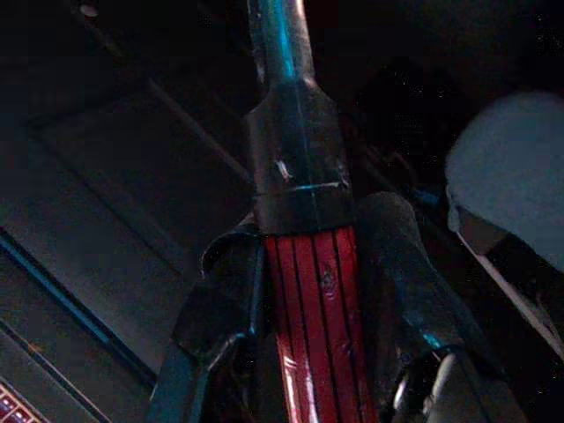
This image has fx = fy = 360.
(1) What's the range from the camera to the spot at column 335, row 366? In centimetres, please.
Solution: Approximately 7.6 cm.
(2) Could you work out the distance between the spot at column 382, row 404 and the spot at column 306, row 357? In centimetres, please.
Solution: The distance is about 2.0 cm.
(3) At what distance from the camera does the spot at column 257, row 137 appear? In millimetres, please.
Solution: The spot at column 257, row 137 sits about 76 mm away.
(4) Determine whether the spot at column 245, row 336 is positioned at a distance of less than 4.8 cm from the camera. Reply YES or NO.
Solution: NO
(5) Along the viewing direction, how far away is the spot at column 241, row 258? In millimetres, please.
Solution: Its depth is about 74 mm.
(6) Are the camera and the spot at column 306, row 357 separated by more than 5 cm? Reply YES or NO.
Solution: YES
